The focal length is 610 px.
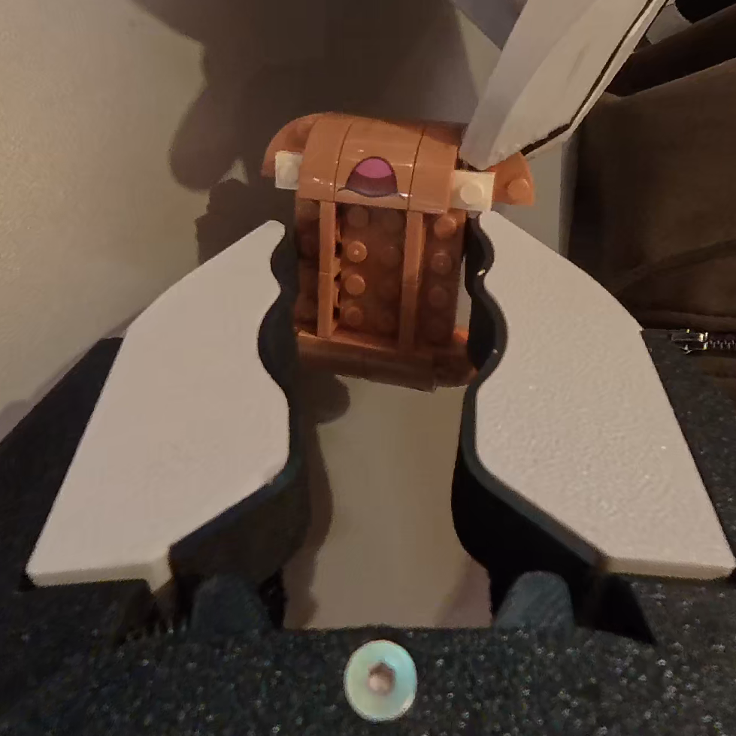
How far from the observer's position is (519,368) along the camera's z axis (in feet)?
0.285

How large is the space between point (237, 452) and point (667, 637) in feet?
0.161

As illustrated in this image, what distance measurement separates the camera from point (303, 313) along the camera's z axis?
14.2cm

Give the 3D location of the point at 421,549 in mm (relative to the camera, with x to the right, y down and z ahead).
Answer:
(20, 62, 229)

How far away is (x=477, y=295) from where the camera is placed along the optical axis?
3.97 inches

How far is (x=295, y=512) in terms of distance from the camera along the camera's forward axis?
0.079 m

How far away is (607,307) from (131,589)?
76 mm

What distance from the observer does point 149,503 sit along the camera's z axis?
7.2 cm

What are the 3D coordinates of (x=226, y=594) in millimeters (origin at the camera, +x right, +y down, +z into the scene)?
(-13, 21, 64)

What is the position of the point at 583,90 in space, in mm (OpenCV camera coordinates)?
(44, -56, 113)

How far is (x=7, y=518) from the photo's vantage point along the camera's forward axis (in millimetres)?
72

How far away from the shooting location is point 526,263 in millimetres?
106

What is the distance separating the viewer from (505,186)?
0.422ft

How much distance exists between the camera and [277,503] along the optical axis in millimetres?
74
